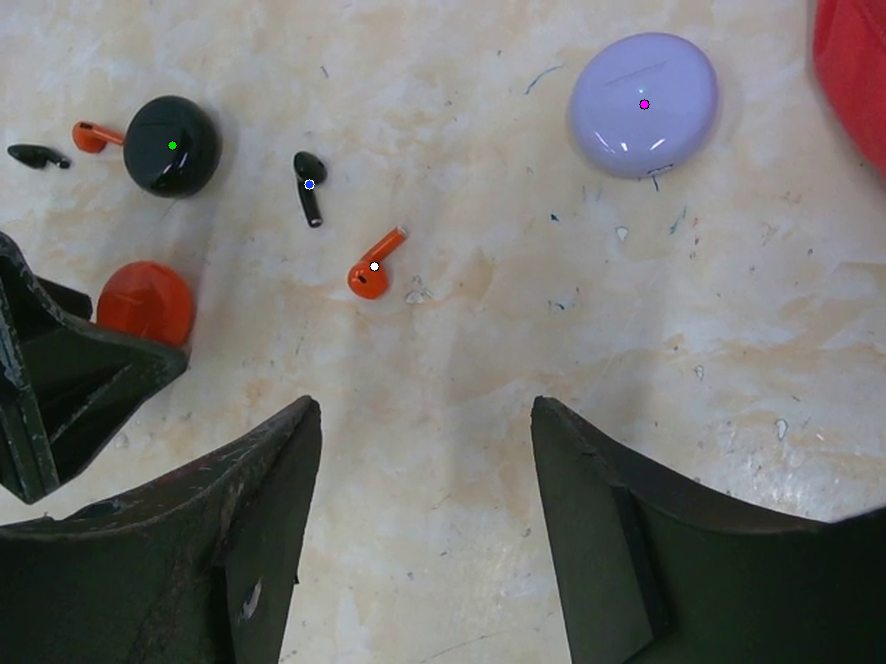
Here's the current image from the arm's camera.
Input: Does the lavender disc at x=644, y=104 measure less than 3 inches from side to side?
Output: yes
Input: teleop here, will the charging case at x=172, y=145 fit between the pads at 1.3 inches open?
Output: no
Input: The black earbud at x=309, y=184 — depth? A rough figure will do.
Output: ~9 inches
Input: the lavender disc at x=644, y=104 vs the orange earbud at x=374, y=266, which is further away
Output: the orange earbud
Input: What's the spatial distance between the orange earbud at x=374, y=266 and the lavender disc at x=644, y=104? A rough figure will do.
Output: ~5 inches
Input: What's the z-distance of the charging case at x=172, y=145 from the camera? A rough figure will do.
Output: ~10 inches
